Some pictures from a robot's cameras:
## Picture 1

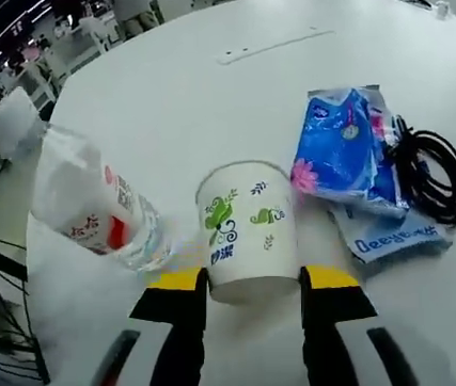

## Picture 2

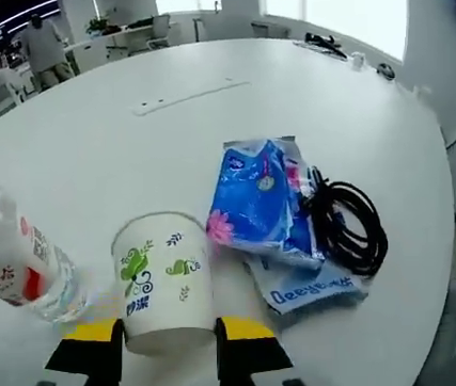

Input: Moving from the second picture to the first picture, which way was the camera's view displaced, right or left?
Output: left
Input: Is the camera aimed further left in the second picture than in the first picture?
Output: no
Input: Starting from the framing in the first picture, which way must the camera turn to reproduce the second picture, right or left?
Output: right
